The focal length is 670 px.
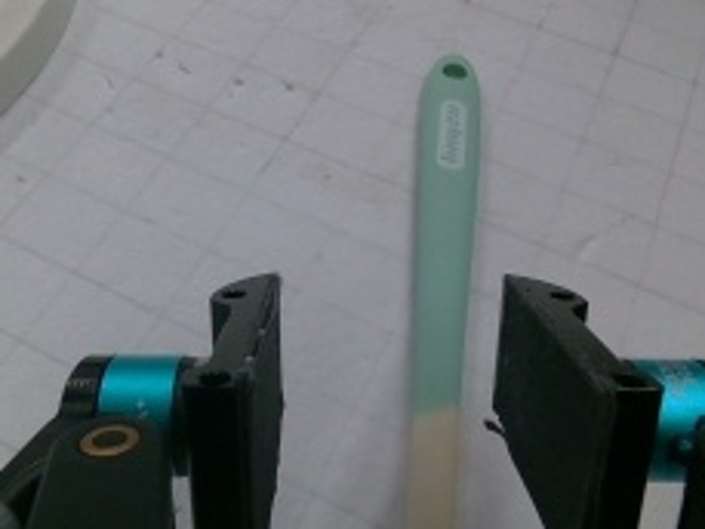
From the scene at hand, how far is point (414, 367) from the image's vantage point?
5.69 inches

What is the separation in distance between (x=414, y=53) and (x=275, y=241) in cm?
7.8

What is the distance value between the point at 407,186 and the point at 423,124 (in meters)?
0.020

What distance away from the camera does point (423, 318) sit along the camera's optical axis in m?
0.150

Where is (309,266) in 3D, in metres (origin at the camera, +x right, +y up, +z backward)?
(-0.010, 0.000, -0.158)

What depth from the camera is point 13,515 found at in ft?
0.203

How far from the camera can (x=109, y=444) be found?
6.8 cm

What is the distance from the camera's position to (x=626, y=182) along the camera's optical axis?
18.0 centimetres

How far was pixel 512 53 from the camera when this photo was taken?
0.204 meters

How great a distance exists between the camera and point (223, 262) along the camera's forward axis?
15.7 cm

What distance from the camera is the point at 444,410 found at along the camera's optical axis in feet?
0.464

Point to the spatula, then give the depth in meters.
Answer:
[438,253], 0.159 meters

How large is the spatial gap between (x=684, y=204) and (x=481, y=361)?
7.5 centimetres

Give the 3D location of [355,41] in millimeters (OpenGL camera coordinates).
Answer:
(1, 66, -202)

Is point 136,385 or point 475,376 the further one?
point 475,376

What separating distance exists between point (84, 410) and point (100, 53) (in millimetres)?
143

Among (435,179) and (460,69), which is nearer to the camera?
(435,179)

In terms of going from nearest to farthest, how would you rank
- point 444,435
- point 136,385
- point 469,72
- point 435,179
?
point 136,385 → point 444,435 → point 435,179 → point 469,72
